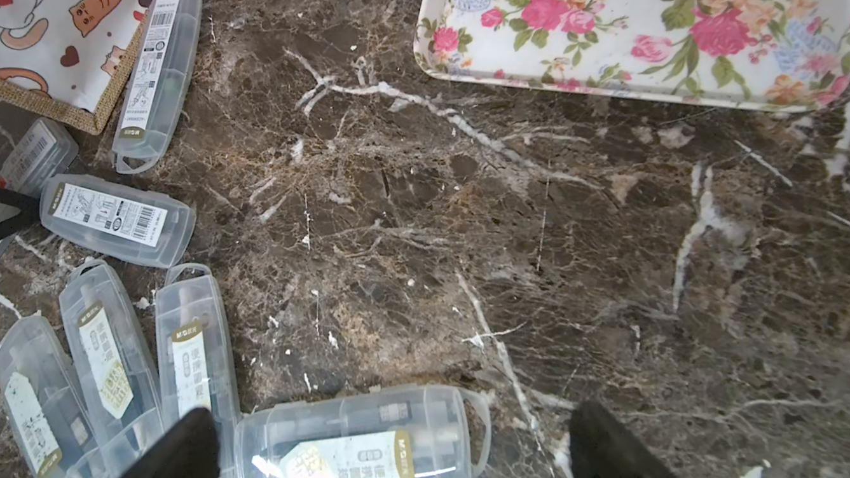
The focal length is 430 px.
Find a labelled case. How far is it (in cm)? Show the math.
Location: (41, 393)
Opposite edges: (11, 431), (86, 406)
Apparent span = sqrt((86 - 11)**2 + (431 - 406)**2) = 79 px
Actual span ~ 5.3 cm
Depth = focal length * actual span / apparent span = 430 * 5.3 / 79 = 28.8 cm
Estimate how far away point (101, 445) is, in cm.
26.8
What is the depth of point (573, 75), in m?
0.24
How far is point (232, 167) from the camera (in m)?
0.30
